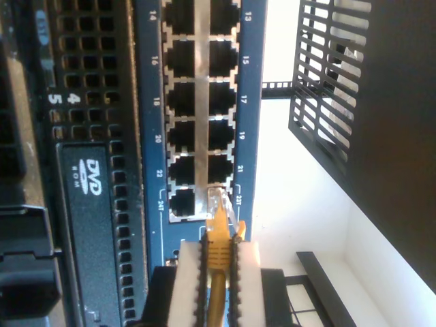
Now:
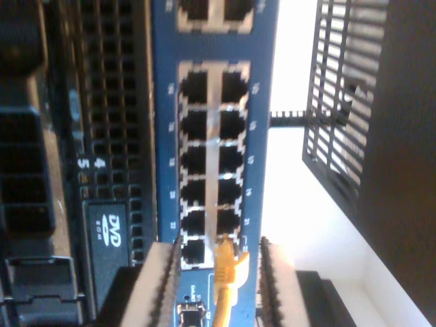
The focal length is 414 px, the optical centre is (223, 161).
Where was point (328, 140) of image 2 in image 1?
[315, 106]
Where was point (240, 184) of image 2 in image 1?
[233, 127]
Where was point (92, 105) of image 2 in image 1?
[62, 29]
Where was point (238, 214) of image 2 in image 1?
[231, 161]
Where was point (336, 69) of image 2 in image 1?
[323, 31]
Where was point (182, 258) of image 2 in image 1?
[171, 210]
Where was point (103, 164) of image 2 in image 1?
[77, 100]
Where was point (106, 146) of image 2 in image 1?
[81, 79]
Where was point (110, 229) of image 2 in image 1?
[88, 176]
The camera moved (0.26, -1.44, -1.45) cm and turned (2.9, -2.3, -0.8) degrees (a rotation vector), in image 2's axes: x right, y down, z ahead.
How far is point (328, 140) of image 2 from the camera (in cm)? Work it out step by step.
In image 1: (315, 106)
Lens distortion: small
With the camera's turn undone = (315, 106) rotated by (-2.9, 2.3, 0.8) degrees = (333, 128)
Shift in y = 128 - 140 = -12 px
Pixels from centre = 128 - 161 = -33 px
Depth = (focal length * move down - pixels from centre * move ahead) / shift = (414 * (-1.44) - (-33) * (-1.45)) / (-12) = (-596.16 - 47.85) / (-12) = -644.01 / (-12) = 53.7 cm
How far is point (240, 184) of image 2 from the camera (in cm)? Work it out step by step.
In image 1: (233, 127)
Lens distortion: small
With the camera's turn undone = (233, 127) rotated by (-2.9, 2.3, 0.8) degrees = (250, 148)
Shift in y = 148 - 184 = -36 px
Pixels from centre = 148 - 161 = -13 px
Depth = (focal length * move down - pixels from centre * move ahead) / shift = (414 * (-1.44) - (-13) * (-1.45)) / (-36) = (-596.16 - 18.85) / (-36) = -615.01 / (-36) = 17.1 cm
